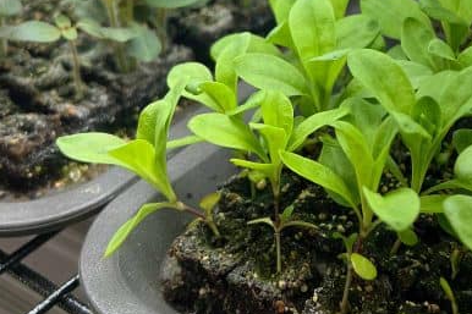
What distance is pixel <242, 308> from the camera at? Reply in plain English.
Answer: Pixel <242, 308> appears at a camera distance of 11.2 in.
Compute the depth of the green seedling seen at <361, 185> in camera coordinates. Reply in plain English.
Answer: The distance from the camera to the green seedling seen at <361, 185> comes out to 10.4 in.
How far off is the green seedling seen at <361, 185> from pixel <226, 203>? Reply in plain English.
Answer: The distance of pixel <226, 203> from the green seedling seen at <361, 185> is about 2.3 in.
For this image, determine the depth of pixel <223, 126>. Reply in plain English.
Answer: From where the picture was taken, pixel <223, 126> is about 11.1 in away.
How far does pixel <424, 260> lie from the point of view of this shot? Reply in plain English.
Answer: Judging by eye, pixel <424, 260> is 11.2 in from the camera.
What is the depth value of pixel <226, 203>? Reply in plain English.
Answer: The distance from the camera to pixel <226, 203> comes out to 12.2 in.
